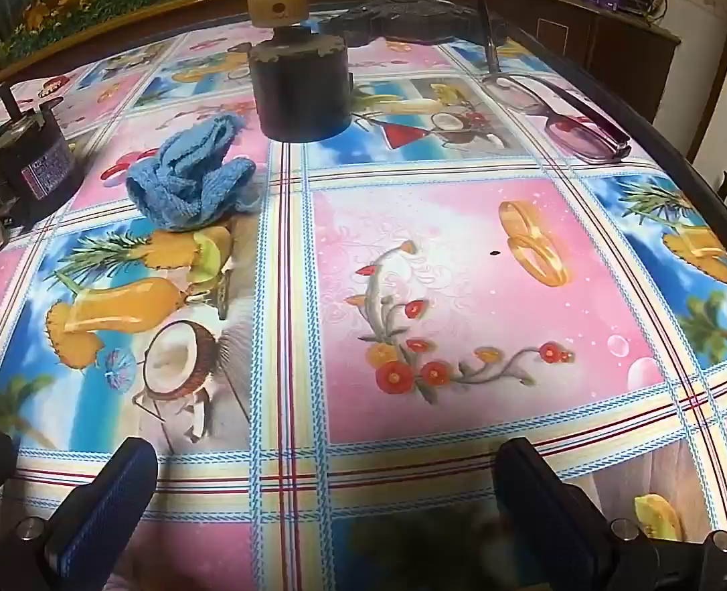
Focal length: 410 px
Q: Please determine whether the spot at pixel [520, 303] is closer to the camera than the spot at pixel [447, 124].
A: Yes
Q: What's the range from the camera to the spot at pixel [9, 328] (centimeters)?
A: The distance from the camera to the spot at pixel [9, 328] is 14.6 cm.
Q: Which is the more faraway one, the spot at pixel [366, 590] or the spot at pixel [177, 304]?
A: Between the spot at pixel [366, 590] and the spot at pixel [177, 304], the more distant from the lens is the spot at pixel [177, 304].
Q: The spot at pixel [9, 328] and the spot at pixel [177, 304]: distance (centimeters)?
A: The vector from the spot at pixel [9, 328] to the spot at pixel [177, 304] has a length of 9.9 cm.
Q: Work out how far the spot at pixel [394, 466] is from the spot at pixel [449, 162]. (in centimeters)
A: In the real scene, the spot at pixel [394, 466] and the spot at pixel [449, 162] are separated by 16.3 cm, point to point.
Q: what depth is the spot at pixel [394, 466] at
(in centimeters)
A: Looking through the camera, the spot at pixel [394, 466] is about 11.5 cm away.
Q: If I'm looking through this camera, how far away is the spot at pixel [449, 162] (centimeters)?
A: The spot at pixel [449, 162] appears at a camera distance of 21.5 cm.
